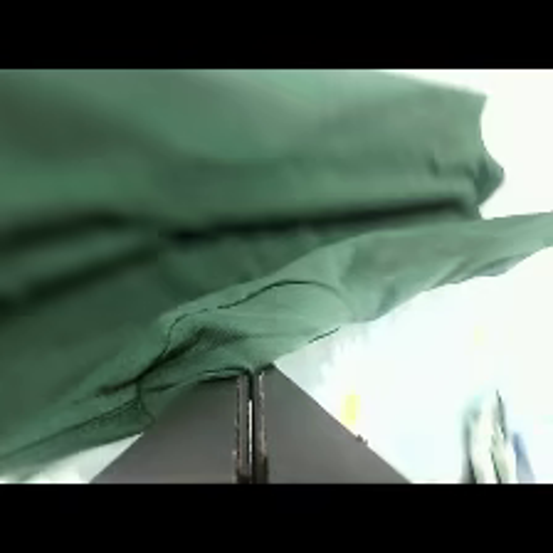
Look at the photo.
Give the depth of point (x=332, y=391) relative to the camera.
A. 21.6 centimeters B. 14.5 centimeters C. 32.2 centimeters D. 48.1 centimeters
D

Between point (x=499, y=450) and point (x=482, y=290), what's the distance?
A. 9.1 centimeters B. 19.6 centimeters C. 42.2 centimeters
B

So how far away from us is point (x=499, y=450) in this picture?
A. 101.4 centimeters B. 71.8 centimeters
B

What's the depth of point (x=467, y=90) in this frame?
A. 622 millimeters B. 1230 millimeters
A

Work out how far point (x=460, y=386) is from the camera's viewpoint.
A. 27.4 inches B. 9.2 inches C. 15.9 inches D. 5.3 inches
A

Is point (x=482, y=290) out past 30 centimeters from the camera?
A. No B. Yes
B

